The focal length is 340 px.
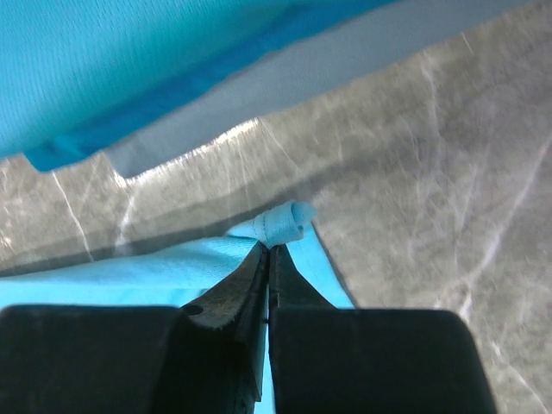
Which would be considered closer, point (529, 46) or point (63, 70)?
point (63, 70)

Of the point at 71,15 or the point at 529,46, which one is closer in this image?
the point at 71,15

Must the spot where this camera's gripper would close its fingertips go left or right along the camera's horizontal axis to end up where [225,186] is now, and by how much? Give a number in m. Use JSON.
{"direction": "left", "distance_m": 0.027}

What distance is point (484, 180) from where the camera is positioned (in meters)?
0.17

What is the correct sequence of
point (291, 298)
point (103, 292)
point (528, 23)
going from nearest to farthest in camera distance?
1. point (291, 298)
2. point (528, 23)
3. point (103, 292)

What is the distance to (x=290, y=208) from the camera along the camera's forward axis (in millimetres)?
157

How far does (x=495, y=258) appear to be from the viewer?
0.18 meters

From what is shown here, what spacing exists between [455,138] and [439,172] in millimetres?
18

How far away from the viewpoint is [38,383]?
3.0 cm

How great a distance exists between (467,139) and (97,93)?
15.9cm

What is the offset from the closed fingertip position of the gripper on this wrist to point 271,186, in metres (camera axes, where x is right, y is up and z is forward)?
(-0.001, 0.029, 0.041)

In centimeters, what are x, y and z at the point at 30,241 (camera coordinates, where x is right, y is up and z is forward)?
(-17.6, -2.5, 23.5)

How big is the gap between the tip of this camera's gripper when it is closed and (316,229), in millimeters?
52

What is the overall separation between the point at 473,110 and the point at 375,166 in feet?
0.17

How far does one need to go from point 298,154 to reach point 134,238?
0.12m

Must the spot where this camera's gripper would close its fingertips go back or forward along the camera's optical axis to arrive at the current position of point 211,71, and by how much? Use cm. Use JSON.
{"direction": "back", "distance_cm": 3.0}

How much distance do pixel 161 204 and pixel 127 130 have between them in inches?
2.94

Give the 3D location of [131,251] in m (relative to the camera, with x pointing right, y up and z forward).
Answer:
(-0.100, -0.031, 0.223)

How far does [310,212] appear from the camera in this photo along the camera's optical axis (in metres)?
0.19

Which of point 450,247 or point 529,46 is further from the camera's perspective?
point 450,247

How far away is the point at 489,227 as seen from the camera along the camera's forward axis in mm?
177

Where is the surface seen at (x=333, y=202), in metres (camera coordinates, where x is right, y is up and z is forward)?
(0.028, 0.002, 0.187)

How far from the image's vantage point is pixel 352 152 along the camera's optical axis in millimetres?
176

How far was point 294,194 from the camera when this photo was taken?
0.19m

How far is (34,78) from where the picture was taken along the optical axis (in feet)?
0.30

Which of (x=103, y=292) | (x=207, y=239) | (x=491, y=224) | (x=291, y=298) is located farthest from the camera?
(x=103, y=292)
